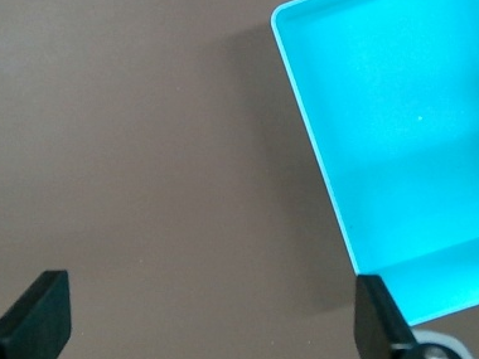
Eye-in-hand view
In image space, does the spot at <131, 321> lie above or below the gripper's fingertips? In the picture, the spot at <131, 321> is below the gripper's fingertips.
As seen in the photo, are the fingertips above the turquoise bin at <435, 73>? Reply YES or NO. NO.
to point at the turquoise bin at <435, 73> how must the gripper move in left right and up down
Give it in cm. Translate 21.4 cm right and 5.4 cm up.
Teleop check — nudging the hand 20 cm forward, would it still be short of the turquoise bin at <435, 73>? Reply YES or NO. YES
